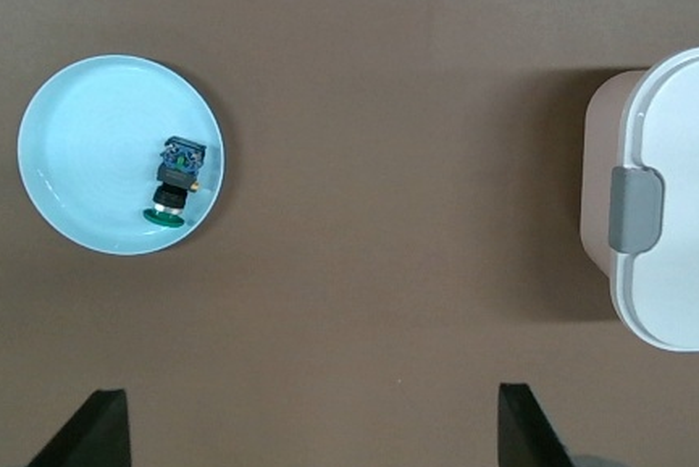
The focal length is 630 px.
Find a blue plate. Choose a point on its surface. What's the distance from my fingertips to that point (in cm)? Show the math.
Where the fingertips would meet: pixel (318, 397), depth: about 16.4 cm
Blue plate: pixel (78, 170), depth: about 58.8 cm
Forward = object depth - fingertip depth = 58.8 - 16.4 = 42.4 cm
Right of the fingertips: about -25.3 cm
Down from the fingertips: about -5.3 cm
Straight-line distance = sqrt(forward^2 + right^2 + down^2) = sqrt(42.4^2 + (-25.3)^2 + (-5.3)^2) = 49.7 cm
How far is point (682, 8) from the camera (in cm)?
58.8
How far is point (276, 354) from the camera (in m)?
0.632
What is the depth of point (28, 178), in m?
0.575
